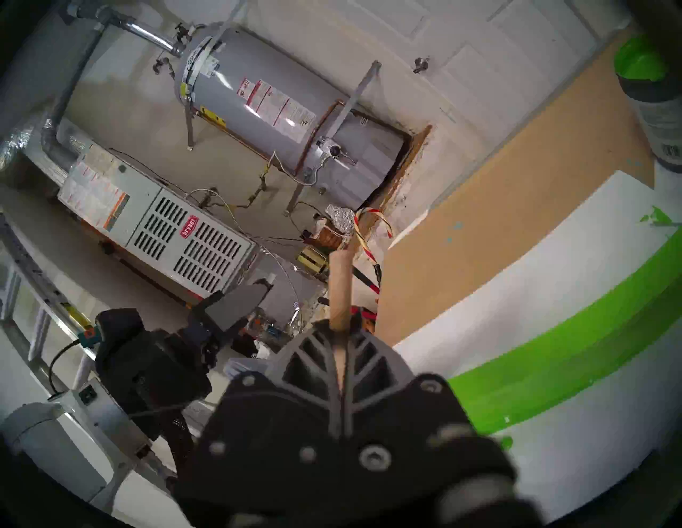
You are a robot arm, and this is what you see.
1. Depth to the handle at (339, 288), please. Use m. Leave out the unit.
0.11
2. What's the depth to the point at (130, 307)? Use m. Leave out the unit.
1.23
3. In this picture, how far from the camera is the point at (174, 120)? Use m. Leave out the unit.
1.80
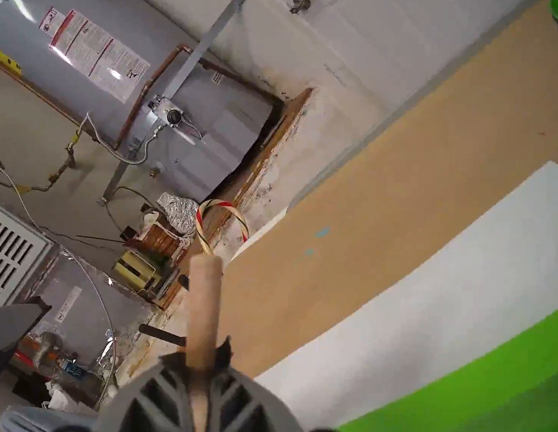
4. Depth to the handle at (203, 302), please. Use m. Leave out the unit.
0.11
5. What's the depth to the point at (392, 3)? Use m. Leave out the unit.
1.24
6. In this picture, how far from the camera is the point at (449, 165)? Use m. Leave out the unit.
0.28
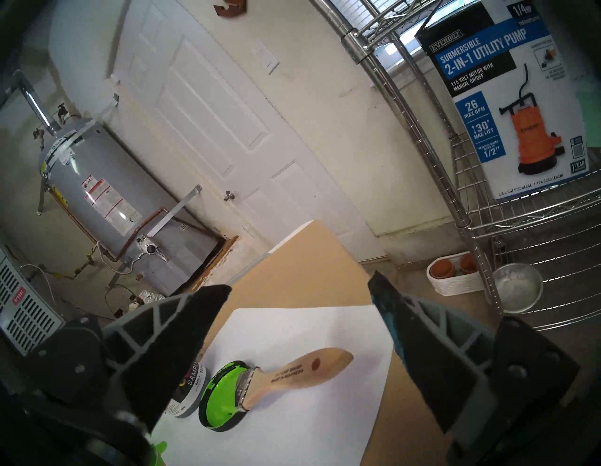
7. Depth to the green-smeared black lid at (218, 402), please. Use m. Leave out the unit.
0.21
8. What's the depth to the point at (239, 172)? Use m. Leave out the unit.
1.40
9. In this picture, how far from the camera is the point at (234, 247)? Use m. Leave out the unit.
1.76
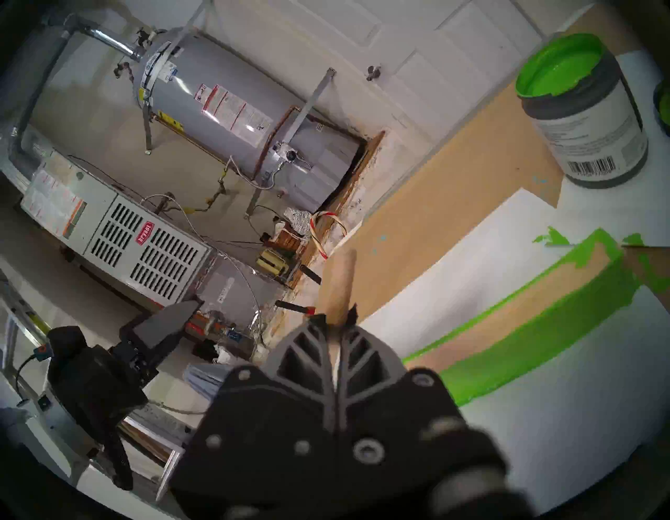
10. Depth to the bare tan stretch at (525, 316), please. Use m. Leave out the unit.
0.10
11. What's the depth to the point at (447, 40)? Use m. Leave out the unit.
0.91
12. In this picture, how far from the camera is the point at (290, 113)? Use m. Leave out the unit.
1.43
